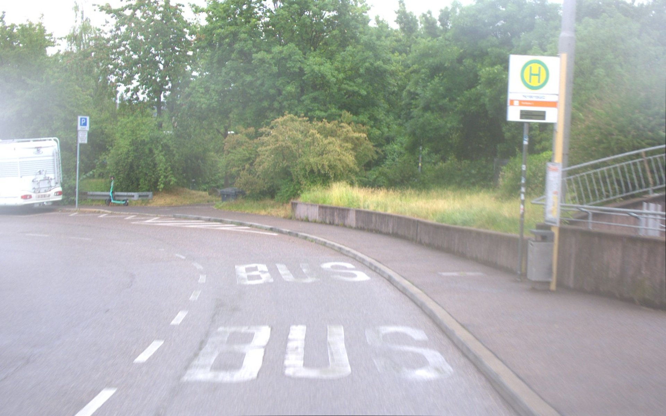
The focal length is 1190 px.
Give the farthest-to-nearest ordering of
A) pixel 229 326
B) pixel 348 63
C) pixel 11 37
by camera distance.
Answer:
1. pixel 11 37
2. pixel 348 63
3. pixel 229 326

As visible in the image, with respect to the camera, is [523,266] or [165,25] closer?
[523,266]

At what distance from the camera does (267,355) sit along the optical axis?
11.3 m

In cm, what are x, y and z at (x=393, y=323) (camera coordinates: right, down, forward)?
(75, 141, 1407)

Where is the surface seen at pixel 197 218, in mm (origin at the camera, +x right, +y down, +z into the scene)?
(-4502, 497, 40146)

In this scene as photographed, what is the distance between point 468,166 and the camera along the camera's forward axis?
54815mm

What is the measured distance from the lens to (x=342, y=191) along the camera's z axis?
120ft

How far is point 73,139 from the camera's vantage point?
52744 millimetres

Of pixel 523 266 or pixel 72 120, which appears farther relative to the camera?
pixel 72 120

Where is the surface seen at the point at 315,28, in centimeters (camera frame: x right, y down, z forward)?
(-58, -678, 4630)

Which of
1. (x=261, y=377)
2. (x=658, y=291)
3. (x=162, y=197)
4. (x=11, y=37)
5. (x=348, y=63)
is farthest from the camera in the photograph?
(x=11, y=37)

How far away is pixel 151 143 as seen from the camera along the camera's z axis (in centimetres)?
4997

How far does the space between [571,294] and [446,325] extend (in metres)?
3.66

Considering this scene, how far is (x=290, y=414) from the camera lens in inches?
328

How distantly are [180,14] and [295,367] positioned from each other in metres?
41.9

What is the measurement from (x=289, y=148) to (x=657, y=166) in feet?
70.1

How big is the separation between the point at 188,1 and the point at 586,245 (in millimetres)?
40055

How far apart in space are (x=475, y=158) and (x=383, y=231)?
25893 mm

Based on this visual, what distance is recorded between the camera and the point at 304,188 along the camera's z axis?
41.1 meters

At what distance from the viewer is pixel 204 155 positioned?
5799 centimetres

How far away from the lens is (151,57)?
176ft

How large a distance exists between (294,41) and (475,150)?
11.1 m
